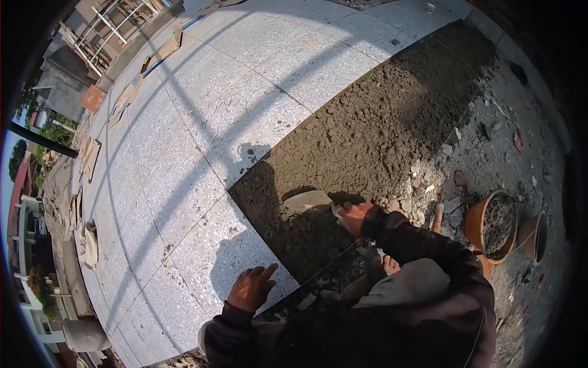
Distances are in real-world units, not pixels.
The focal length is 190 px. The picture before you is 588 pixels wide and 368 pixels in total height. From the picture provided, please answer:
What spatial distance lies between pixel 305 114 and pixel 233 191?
373 millimetres

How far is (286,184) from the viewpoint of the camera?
602 mm

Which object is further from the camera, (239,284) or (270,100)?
(270,100)

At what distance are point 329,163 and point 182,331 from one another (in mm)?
975

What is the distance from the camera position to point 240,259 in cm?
59.0

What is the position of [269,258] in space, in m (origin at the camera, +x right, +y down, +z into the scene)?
(-0.062, 0.189, 0.571)

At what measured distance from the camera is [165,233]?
2.261 ft

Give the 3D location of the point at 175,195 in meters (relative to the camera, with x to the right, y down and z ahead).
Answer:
(-0.487, -0.011, 0.697)

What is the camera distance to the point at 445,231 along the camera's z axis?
47.2 centimetres

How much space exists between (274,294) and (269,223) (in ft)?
0.777

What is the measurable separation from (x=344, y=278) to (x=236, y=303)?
0.377m

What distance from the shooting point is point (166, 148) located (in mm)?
754

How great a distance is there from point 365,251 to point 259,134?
530 millimetres

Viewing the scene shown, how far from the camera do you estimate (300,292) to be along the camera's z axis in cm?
56.1

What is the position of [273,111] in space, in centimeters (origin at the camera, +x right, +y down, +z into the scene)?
(-6.0, -31.4, 63.9)

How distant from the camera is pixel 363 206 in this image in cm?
42.1

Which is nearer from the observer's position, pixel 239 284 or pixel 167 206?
pixel 239 284

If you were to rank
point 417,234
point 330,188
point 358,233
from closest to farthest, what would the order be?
point 417,234, point 358,233, point 330,188

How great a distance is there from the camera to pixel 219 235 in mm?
619

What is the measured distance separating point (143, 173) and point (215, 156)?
516 millimetres

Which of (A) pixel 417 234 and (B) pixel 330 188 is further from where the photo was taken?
(B) pixel 330 188

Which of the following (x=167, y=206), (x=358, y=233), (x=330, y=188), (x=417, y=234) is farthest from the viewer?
(x=167, y=206)

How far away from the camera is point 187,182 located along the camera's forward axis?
0.688 metres
